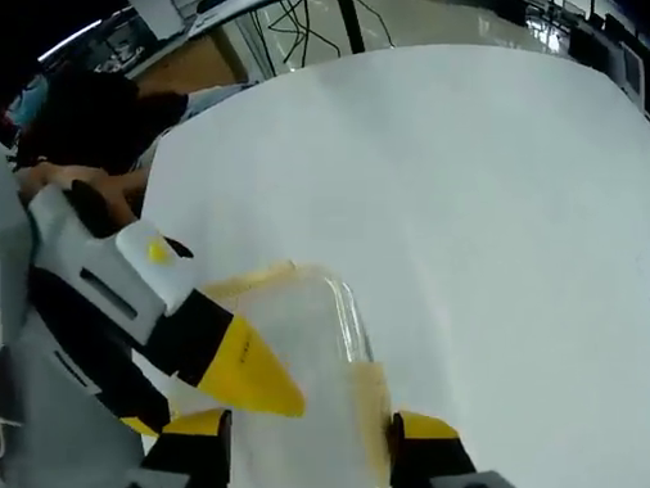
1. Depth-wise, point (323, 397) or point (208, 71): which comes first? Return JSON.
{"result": "point (323, 397)"}
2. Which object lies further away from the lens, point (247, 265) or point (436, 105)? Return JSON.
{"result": "point (436, 105)"}
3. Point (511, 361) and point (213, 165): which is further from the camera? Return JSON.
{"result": "point (213, 165)"}
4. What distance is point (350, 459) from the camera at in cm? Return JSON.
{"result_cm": 14.5}
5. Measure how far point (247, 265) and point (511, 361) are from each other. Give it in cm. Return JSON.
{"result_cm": 23.4}
